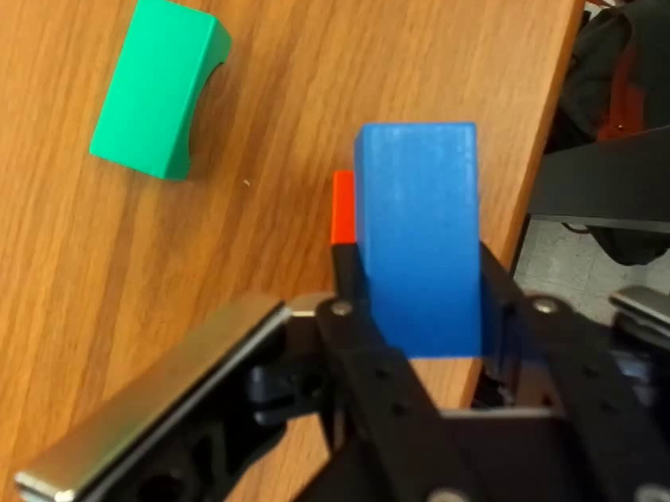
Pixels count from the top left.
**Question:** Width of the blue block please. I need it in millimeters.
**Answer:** Approx. 32 millimetres

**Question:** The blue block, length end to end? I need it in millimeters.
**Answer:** Approx. 62 millimetres

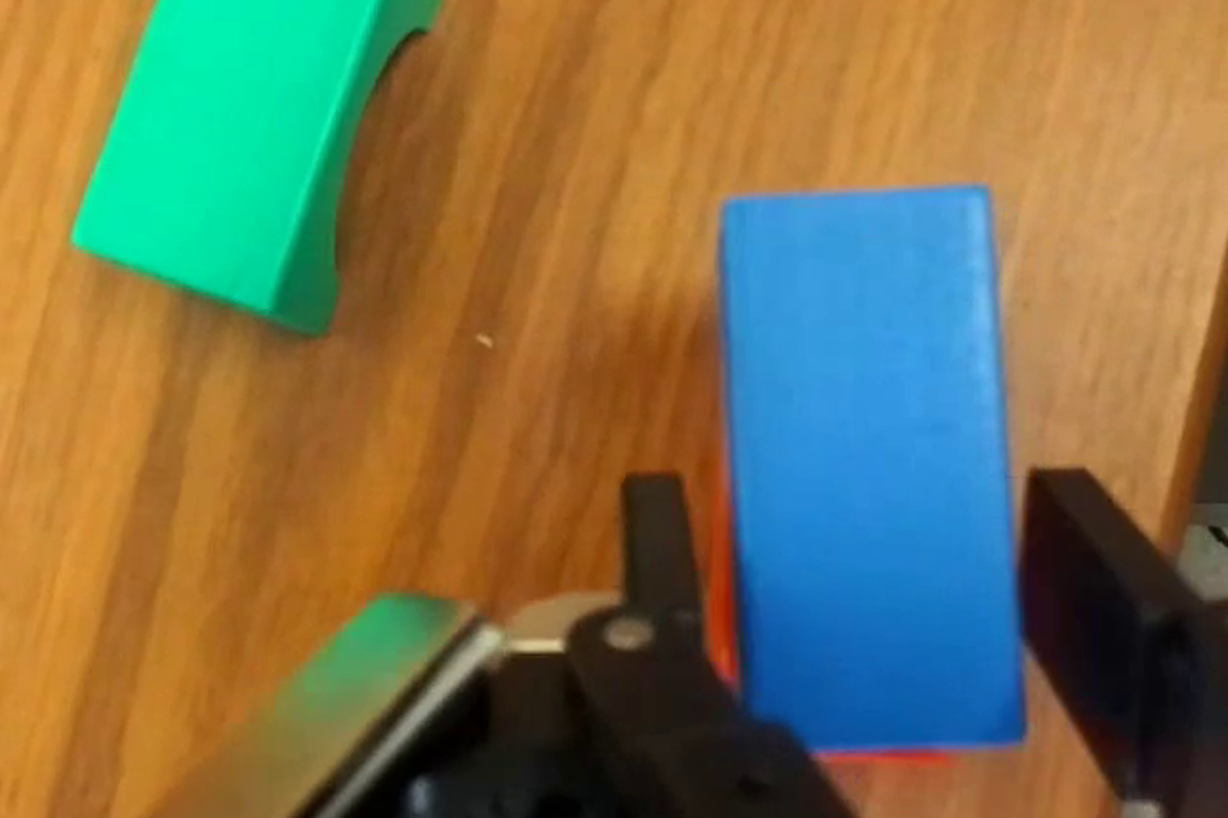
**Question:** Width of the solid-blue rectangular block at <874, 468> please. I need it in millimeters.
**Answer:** Approx. 31 millimetres

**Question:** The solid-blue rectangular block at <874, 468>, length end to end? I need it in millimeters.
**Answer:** Approx. 61 millimetres

